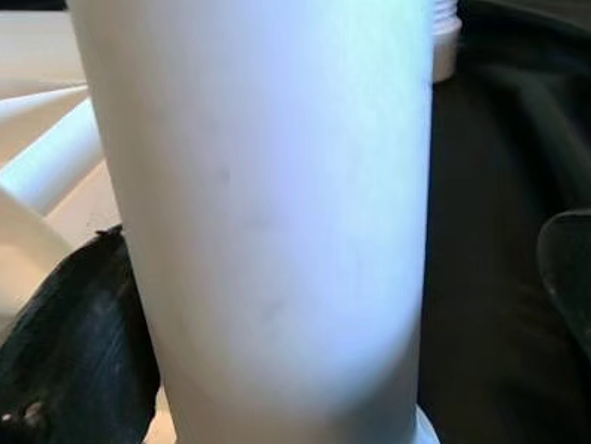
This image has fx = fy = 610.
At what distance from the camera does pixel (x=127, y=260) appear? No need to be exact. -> 8 centimetres
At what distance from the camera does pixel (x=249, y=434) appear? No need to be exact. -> 7 centimetres
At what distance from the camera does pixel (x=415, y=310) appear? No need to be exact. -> 8 centimetres
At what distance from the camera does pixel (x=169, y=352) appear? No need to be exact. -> 7 centimetres
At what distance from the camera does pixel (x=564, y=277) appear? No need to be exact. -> 9 centimetres
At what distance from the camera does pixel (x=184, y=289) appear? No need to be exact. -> 7 centimetres
